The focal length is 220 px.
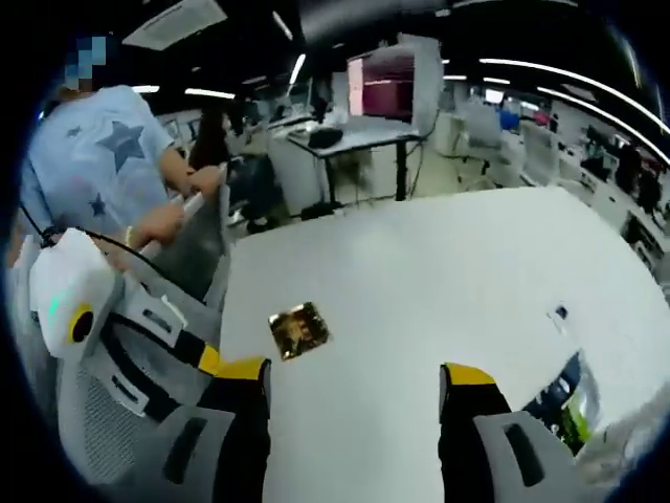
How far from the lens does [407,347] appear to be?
220 mm

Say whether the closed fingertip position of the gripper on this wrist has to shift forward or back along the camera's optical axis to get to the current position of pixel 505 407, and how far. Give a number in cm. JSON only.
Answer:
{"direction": "back", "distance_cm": 7.1}

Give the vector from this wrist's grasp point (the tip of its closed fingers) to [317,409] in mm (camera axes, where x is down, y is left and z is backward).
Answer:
(85, 42, -50)

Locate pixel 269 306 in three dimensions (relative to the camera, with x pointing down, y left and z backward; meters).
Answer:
(0.058, 0.105, -0.276)

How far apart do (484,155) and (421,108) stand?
2125mm

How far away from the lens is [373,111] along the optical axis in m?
0.527

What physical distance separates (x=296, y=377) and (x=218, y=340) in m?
0.135

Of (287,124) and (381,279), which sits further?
(287,124)

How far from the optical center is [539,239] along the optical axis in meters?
0.331

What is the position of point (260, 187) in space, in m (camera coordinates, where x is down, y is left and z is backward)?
(-0.541, 0.640, -1.435)

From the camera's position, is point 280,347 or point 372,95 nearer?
point 280,347

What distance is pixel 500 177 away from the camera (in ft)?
5.826

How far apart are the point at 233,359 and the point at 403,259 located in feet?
0.881

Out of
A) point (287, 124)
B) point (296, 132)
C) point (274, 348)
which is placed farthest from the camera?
point (287, 124)

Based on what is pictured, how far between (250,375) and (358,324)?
183mm

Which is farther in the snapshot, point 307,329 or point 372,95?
point 372,95

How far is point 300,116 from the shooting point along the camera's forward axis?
1055 millimetres

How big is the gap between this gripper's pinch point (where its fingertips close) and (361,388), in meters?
0.093

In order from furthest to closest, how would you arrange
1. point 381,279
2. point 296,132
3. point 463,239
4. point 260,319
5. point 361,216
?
point 296,132 → point 361,216 → point 463,239 → point 381,279 → point 260,319

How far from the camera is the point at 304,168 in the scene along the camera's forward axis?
155.7 cm

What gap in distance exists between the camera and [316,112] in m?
1.125

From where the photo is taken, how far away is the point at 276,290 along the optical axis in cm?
29.6

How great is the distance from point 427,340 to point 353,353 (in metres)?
0.083

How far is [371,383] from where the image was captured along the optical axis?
0.195m

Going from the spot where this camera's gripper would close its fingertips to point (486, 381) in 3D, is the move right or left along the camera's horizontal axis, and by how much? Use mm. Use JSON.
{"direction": "right", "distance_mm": 51}

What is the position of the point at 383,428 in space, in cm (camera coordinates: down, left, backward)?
(15.1, -3.1, -15.9)

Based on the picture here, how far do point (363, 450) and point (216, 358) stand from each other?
5.79 inches
